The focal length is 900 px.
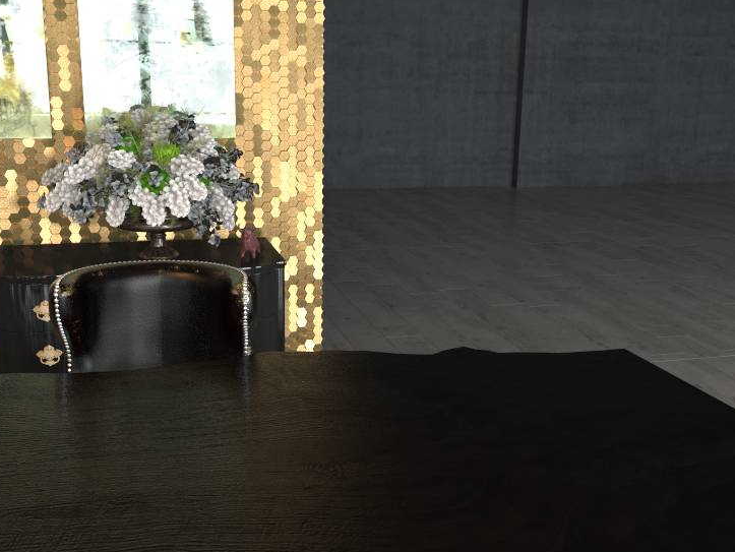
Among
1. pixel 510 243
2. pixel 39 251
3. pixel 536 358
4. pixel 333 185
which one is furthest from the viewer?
pixel 333 185

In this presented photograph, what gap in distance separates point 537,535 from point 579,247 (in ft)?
23.5

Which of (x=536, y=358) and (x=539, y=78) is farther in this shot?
(x=539, y=78)

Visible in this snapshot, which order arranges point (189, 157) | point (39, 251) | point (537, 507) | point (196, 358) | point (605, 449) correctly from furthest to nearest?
point (39, 251) → point (189, 157) → point (196, 358) → point (605, 449) → point (537, 507)

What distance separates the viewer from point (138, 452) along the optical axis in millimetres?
1627

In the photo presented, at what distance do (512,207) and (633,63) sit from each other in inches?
132

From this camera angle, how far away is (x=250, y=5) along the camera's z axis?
441cm

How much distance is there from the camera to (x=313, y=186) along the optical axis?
469 centimetres

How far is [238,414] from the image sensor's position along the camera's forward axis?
181 centimetres

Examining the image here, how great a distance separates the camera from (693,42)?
12653 millimetres

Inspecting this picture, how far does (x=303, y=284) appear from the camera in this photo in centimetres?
480

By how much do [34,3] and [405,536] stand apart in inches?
141

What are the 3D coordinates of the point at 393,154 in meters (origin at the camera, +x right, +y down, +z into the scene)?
(0.35, -1.59, 11.85)

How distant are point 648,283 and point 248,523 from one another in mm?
6076

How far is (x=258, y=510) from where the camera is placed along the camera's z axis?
1.42 metres

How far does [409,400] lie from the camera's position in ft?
6.26

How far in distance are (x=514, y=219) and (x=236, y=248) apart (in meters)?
5.87

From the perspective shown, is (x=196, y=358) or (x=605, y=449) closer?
(x=605, y=449)

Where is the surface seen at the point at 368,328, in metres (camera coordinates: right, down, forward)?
(0.01, 0.33, 5.63)

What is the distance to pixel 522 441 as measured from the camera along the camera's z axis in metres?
1.71

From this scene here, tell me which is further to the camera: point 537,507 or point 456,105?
point 456,105

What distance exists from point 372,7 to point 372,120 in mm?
1380

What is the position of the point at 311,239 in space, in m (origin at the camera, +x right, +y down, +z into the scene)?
(-0.29, -0.19, 4.76)
